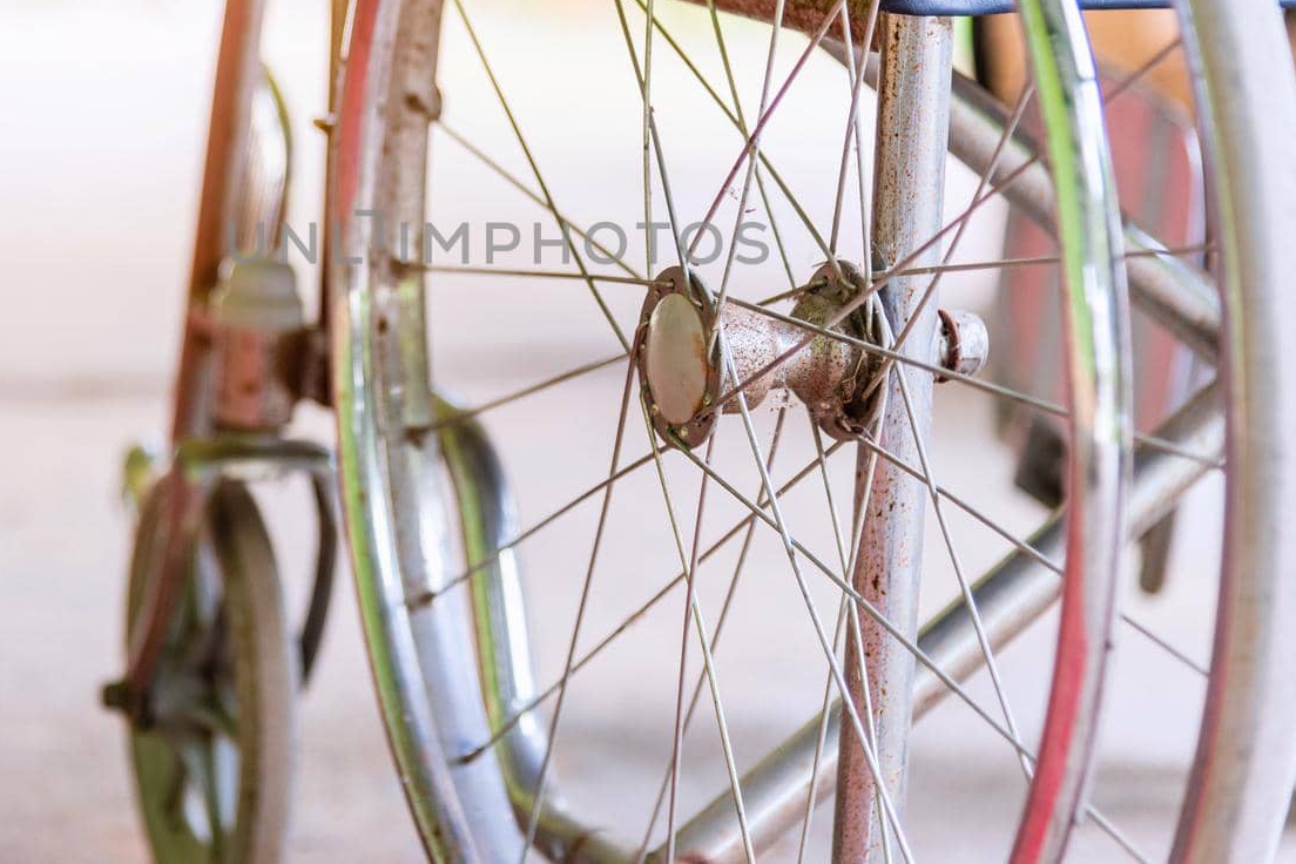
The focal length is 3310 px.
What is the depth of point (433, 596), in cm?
127.3
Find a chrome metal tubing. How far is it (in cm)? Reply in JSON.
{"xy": [231, 96], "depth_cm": 150.9}
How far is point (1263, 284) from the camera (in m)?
0.912
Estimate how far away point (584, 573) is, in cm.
199.7
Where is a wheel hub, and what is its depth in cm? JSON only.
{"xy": [775, 352], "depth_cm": 109.0}
